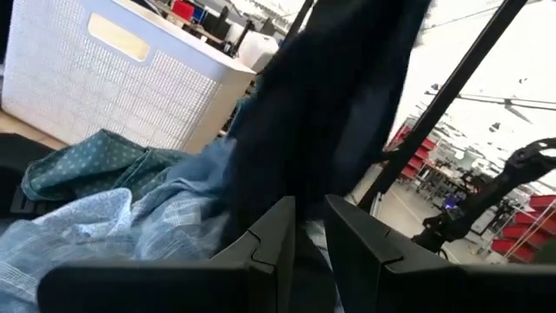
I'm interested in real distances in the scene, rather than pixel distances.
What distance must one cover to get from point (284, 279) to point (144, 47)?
0.386m

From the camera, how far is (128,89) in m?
0.387

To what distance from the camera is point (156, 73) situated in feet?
1.233

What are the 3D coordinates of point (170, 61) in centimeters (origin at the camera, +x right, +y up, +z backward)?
(-14.4, 12.9, -36.9)

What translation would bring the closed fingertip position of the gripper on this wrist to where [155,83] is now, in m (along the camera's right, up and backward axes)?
(-0.180, 0.122, -0.272)

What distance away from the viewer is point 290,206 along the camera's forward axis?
0.093m

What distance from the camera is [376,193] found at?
80.0cm

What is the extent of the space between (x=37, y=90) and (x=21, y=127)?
0.196 feet

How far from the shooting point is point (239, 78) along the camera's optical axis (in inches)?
18.62

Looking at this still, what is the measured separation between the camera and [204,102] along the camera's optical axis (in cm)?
38.8

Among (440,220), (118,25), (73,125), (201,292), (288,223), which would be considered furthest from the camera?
(440,220)

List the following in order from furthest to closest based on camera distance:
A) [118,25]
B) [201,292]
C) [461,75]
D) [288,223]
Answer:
1. [461,75]
2. [118,25]
3. [288,223]
4. [201,292]

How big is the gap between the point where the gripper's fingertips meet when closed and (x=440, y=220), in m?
0.866

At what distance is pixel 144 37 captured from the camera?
360 millimetres

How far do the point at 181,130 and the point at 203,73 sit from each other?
0.294ft

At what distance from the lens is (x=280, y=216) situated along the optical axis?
0.083 metres

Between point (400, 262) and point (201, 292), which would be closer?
point (201, 292)

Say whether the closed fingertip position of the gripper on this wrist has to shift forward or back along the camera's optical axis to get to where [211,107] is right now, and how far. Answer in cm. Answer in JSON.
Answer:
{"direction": "forward", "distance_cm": 30.5}

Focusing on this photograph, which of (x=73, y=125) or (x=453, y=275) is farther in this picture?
(x=73, y=125)

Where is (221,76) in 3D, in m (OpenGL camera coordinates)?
(-0.079, 0.111, -0.376)

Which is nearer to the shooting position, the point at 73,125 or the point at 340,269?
the point at 340,269

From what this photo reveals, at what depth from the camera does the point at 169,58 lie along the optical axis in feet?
1.206

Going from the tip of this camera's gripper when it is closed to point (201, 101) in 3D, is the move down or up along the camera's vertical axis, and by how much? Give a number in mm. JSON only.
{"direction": "up", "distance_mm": 99}

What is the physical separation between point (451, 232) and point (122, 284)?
0.947 metres

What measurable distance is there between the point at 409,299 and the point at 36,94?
0.527 m

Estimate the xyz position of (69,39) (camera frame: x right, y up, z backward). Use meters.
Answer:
(-0.279, 0.158, -0.368)
